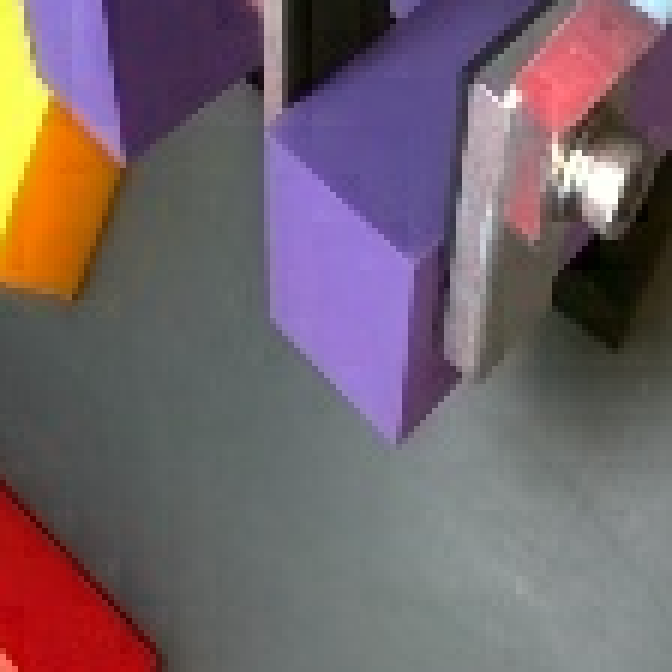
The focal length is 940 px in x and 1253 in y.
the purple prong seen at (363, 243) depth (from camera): 14.0 cm
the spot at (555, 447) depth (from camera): 22.8 cm
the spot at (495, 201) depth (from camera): 11.9 cm
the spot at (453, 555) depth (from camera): 23.7 cm
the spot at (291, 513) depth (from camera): 25.7 cm
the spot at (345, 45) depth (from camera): 15.5 cm
